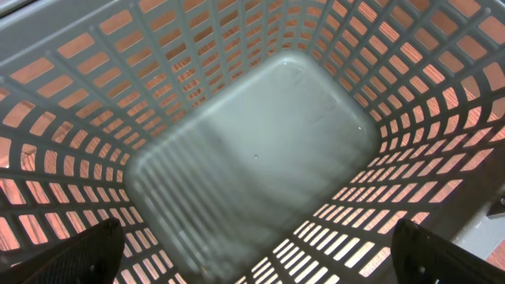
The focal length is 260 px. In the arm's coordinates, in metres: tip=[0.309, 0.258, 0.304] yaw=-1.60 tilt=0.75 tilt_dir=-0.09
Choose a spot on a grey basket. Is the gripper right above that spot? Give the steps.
Grey basket: at (116, 66)
Where the gripper would land: (242, 222)
Offset right in the image ≈ -0.125 m
Offset up in the image ≈ 0.143 m
Image right, in the arm's axes = (cos(yaw), sin(yaw)) = (cos(-1.60), sin(-1.60)) = (-0.029, -1.000)
Image up, in the arm's axes = (-sin(yaw), cos(yaw)) = (1.000, -0.029)
Move = offset right × image right + offset up × image up = -0.125 × (-0.029, -1.000) + 0.143 × (1.000, -0.029) = (0.147, 0.121) m
Goal = tip + move = (0.309, 0.258) + (0.147, 0.121) = (0.456, 0.379) m
Distance to move = √(0.147² + 0.121²) = 0.190 m
Lined up (within 0.02 m)? 0.190 ≥ 0.02, so no
